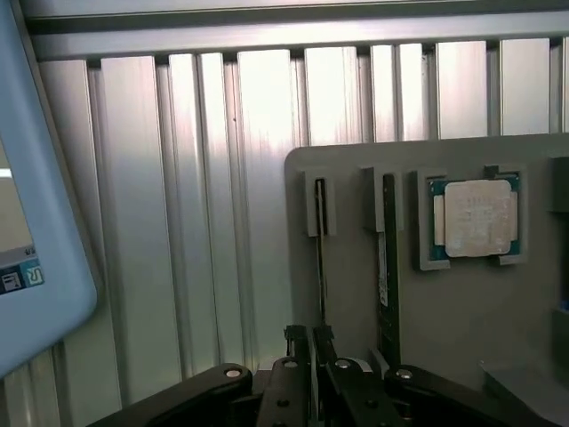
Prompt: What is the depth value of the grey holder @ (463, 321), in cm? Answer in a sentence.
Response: The grey holder @ (463, 321) sits 21.5cm from the camera.

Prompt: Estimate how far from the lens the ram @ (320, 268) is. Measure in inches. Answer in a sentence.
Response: From the lens, the ram @ (320, 268) is about 8.1in away.

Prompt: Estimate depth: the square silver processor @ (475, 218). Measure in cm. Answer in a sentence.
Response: The square silver processor @ (475, 218) has a depth from the camera of 19.6cm.

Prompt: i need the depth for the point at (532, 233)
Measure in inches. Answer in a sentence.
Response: In this image, the depth of the point at (532, 233) is roughly 8.4in.

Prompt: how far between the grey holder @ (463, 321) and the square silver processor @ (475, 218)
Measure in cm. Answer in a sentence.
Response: The grey holder @ (463, 321) and the square silver processor @ (475, 218) are 6.7cm apart.

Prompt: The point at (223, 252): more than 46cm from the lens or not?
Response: nope

